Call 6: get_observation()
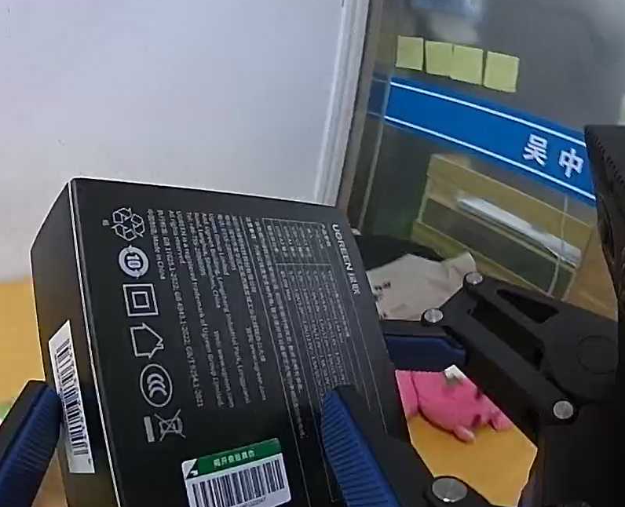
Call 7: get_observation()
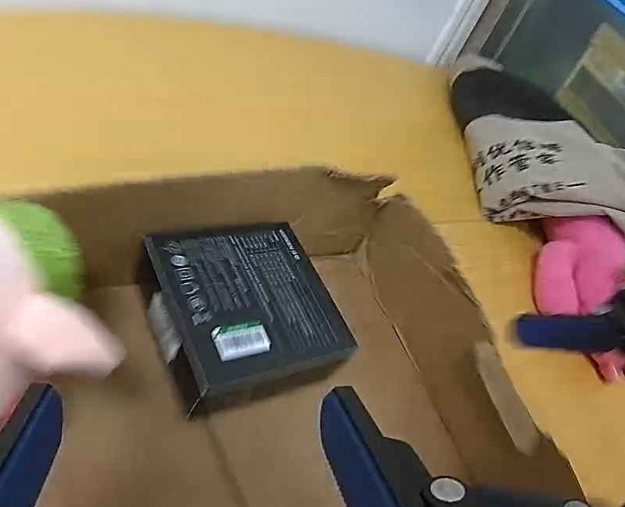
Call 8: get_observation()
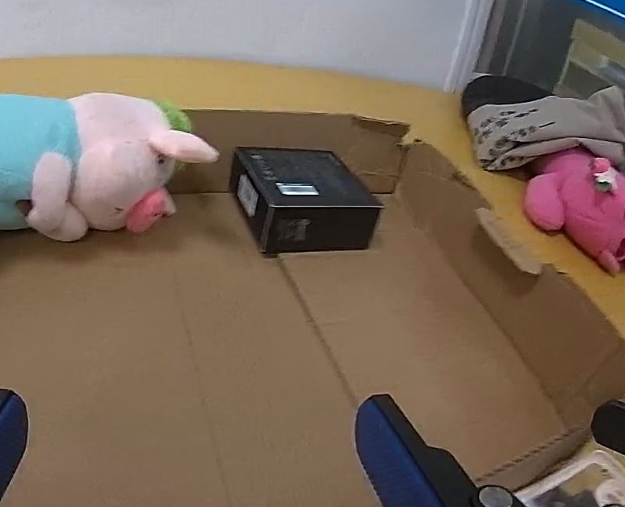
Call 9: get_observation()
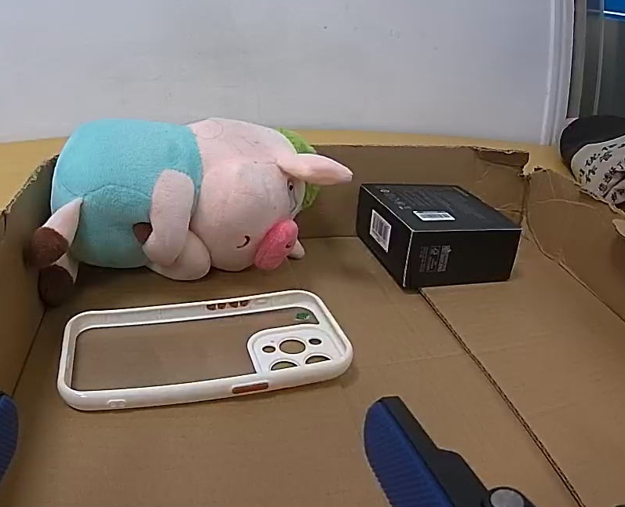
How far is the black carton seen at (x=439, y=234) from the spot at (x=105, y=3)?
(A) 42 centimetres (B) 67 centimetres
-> B
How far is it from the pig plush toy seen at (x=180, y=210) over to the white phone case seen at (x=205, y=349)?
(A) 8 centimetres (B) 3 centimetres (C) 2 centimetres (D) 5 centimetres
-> A
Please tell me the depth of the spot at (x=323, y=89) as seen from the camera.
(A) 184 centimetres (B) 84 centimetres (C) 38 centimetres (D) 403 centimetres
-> B
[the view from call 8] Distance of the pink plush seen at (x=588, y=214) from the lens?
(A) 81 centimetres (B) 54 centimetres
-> B
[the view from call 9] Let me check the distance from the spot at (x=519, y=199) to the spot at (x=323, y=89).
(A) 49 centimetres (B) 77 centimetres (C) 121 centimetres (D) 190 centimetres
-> A
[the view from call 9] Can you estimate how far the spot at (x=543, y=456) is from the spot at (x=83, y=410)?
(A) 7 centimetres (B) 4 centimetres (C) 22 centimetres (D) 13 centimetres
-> C
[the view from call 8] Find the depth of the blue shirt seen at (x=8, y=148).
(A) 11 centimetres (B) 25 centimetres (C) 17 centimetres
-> B
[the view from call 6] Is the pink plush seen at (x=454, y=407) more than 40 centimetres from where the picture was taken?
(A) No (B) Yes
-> B
